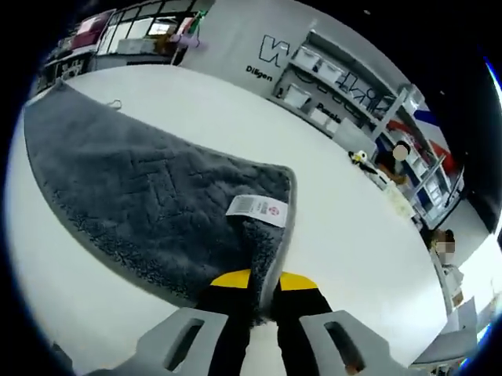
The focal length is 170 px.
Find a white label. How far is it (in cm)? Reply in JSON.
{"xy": [267, 209], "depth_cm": 13.9}
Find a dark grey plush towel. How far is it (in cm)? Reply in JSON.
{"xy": [143, 195], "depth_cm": 12.1}
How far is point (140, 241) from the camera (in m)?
0.097
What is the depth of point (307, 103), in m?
2.252
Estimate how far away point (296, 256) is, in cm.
16.4
